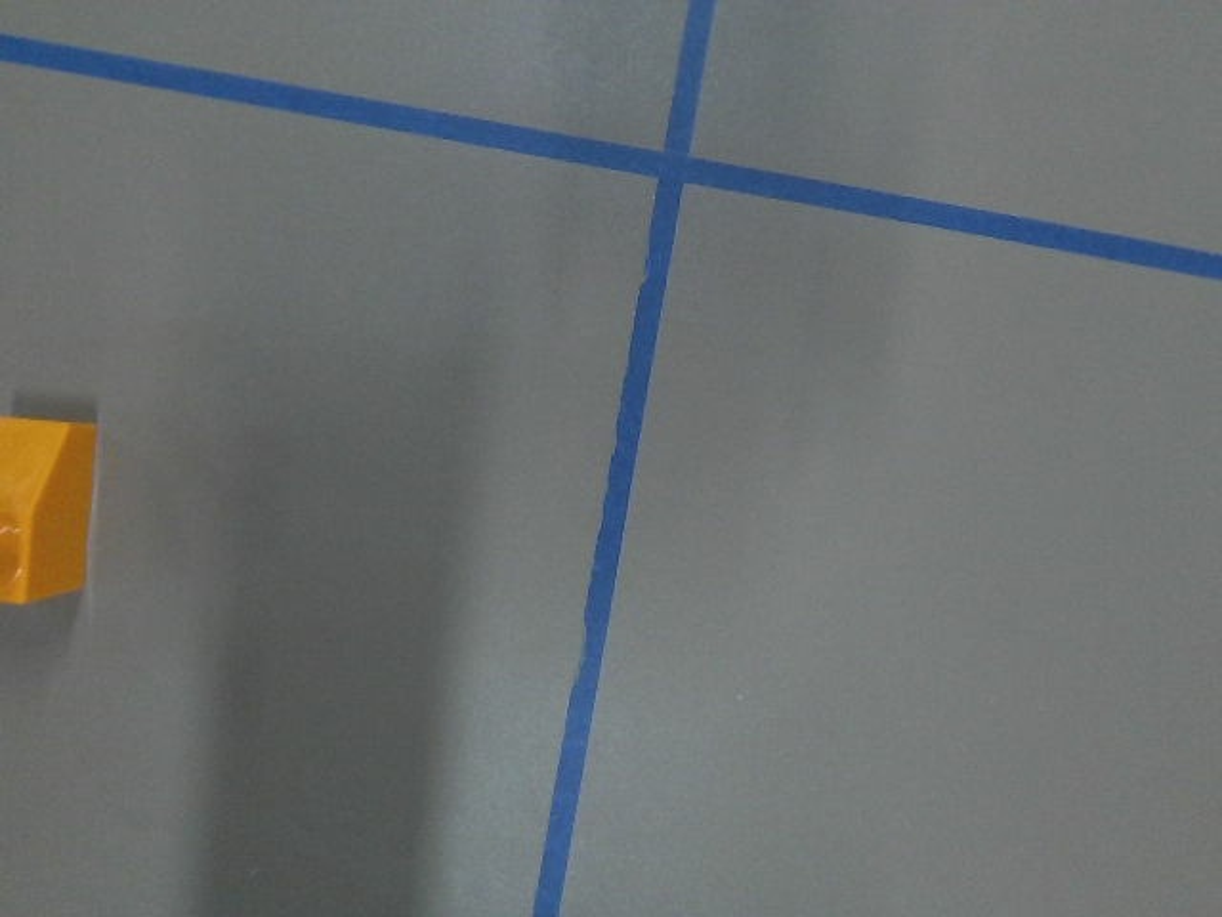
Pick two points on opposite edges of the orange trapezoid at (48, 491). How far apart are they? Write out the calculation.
Real span ≈ 6.3 cm
Endpoints: (48, 421), (48, 597)
Span in the image = 597 - 421 = 176 px
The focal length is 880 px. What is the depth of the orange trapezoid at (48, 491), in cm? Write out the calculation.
Distance from the camera = focal length * real span / span in the image = 880 * 6.3 / 176 = 31.5 cm
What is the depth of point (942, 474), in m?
0.351
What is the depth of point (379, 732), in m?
0.343
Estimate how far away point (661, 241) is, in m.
0.345
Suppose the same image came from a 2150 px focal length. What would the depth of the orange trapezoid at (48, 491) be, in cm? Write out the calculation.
Distance from the camera = focal length * real span / span in the image = 2150 * 6.3 / 176 = 77.0 cm
